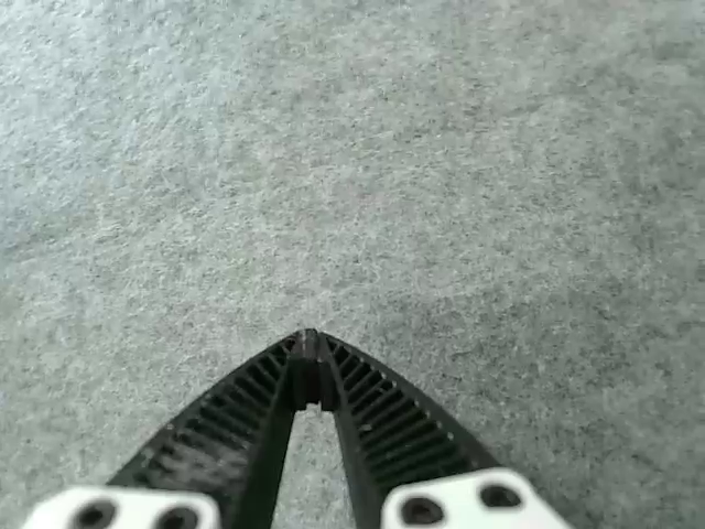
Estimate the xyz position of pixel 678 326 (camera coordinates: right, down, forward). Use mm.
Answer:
(96, 19, 143)

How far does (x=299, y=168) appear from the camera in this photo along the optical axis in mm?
193

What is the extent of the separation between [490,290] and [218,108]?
0.442 ft

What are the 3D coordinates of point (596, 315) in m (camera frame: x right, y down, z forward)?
(0.076, 0.017, 0.149)

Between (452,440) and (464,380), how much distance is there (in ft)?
0.215

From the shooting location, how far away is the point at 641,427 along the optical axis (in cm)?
13.7

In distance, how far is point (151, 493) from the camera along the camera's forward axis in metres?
0.074

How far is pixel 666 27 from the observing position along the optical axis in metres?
0.174

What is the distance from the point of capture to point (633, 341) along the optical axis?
5.68 inches

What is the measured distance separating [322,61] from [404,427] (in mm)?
162

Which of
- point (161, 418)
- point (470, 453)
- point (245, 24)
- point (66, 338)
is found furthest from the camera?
point (245, 24)

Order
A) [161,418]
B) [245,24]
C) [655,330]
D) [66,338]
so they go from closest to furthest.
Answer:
[655,330] < [161,418] < [66,338] < [245,24]

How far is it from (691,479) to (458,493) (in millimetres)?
96

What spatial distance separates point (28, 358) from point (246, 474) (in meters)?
0.154

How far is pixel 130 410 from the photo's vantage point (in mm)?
175

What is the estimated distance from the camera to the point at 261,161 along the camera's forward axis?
0.198 m

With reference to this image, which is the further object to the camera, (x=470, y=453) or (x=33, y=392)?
(x=33, y=392)

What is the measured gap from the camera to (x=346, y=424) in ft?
0.314

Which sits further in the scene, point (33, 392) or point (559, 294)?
point (33, 392)

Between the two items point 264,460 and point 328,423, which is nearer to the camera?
point 264,460

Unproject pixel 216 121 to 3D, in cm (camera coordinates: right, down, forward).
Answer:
(-5.2, -5.7, 21.1)

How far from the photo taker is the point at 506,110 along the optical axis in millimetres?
178

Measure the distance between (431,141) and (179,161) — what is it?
10.3 cm
